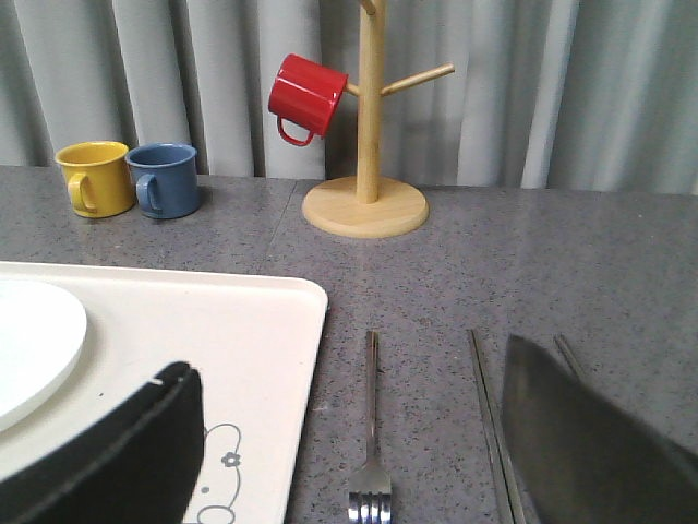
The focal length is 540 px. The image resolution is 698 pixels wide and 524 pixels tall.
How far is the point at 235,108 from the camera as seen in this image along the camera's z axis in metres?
0.689

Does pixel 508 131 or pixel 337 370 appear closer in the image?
pixel 337 370

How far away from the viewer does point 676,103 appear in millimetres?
649

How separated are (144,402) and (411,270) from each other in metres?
0.439

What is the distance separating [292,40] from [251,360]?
0.400 metres

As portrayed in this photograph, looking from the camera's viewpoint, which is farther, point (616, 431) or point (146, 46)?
point (146, 46)

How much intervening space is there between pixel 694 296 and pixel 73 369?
0.522 meters

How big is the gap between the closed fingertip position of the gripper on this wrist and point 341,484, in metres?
0.228

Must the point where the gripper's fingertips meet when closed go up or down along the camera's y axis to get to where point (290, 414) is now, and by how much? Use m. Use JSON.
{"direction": "down", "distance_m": 0.078}

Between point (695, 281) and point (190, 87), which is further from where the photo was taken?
point (190, 87)

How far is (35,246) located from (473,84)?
0.512 metres

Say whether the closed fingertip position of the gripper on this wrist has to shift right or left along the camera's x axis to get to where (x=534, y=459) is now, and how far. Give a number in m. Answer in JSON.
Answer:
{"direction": "right", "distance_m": 0.033}

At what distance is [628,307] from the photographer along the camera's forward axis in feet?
1.544

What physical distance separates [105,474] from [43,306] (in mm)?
428

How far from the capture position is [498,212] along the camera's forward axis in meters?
0.632

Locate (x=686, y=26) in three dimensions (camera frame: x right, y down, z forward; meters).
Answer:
(0.384, -0.250, 0.608)

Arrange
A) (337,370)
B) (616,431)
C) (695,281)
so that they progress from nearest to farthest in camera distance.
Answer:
(616,431), (337,370), (695,281)

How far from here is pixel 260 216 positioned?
24.31 inches

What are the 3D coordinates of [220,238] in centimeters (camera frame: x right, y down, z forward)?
(-13.2, -1.2, 57.1)

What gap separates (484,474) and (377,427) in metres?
0.071

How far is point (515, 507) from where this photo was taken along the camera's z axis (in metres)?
0.306

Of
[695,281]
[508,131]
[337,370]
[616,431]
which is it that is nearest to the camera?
[616,431]

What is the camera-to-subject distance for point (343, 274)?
0.513m

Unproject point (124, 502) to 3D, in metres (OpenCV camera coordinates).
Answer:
(-0.033, 0.038, 0.080)

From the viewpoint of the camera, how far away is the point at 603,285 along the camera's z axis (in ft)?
1.643

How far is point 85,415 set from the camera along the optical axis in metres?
0.361

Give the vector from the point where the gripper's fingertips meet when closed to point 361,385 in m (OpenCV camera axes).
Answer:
(0.009, 0.066, 0.270)
